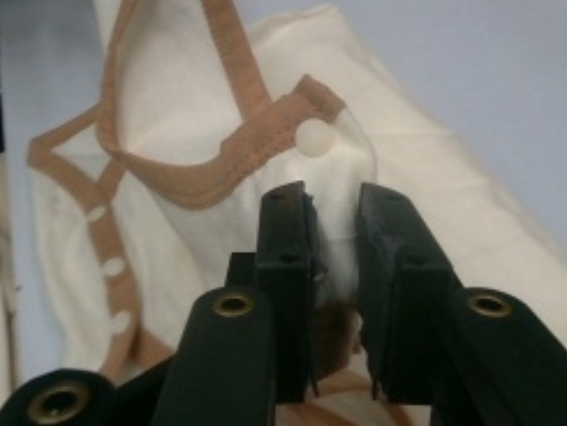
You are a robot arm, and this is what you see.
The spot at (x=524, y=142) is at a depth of 10 in.
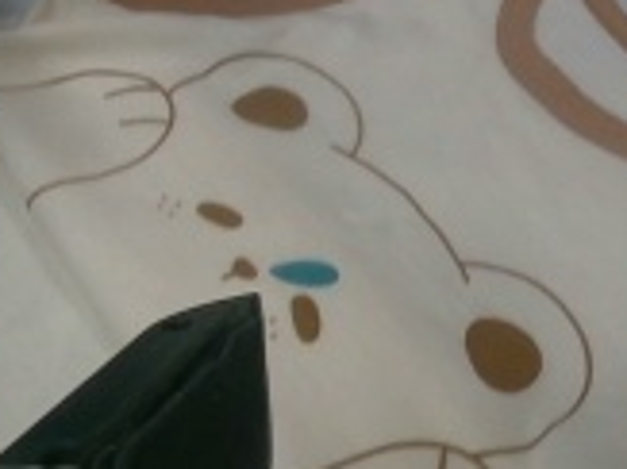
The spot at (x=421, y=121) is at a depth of 10 in.
